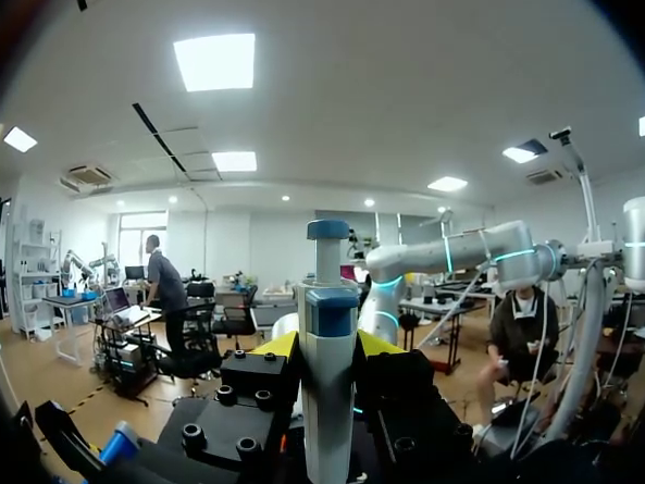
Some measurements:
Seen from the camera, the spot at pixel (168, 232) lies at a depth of 179.9 inches.
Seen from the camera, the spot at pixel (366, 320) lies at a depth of 20.0 inches.
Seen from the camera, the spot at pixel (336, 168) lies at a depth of 137.0 inches.
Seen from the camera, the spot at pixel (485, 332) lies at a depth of 113.3 inches.
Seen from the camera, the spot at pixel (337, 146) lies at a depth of 109.5 inches.
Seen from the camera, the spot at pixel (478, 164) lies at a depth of 114.7 inches.
